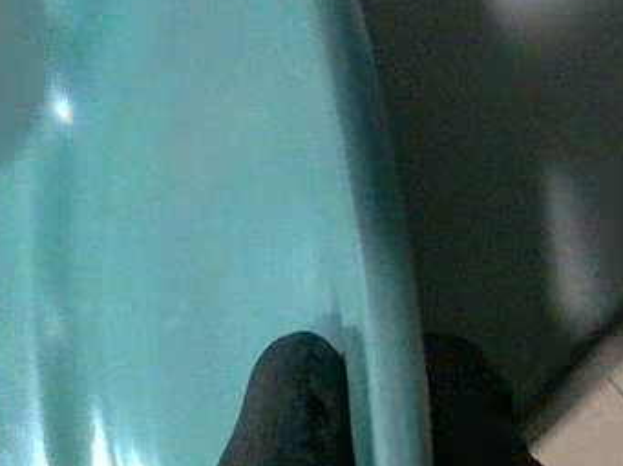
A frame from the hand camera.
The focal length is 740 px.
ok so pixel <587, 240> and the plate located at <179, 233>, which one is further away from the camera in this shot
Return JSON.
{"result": "plate located at <179, 233>"}
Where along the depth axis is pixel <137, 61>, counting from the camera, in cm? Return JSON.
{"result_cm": 15.2}
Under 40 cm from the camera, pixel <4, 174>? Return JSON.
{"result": true}
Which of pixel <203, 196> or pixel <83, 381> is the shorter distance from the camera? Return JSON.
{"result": "pixel <203, 196>"}
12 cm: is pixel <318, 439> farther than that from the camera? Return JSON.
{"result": false}
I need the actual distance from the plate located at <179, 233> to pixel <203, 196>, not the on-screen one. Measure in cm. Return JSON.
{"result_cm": 1.4}
